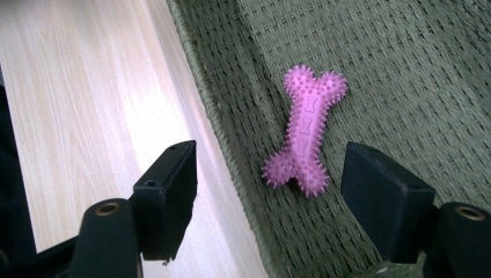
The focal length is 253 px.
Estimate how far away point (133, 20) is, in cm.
31.1
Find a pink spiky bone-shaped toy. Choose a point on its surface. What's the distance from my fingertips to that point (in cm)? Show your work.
Where the fingertips would meet: pixel (265, 153), depth: about 11.2 cm
Pink spiky bone-shaped toy: pixel (303, 136), depth: about 22.1 cm
Forward = object depth - fingertip depth = 22.1 - 11.2 = 10.9 cm
Right of the fingertips: about 4.3 cm
Down from the fingertips: about -0.9 cm
Distance = sqrt(forward^2 + right^2 + down^2) = sqrt(10.9^2 + 4.3^2 + (-0.9)^2) = 11.8 cm
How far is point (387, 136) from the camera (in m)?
0.238
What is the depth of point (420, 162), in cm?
22.9
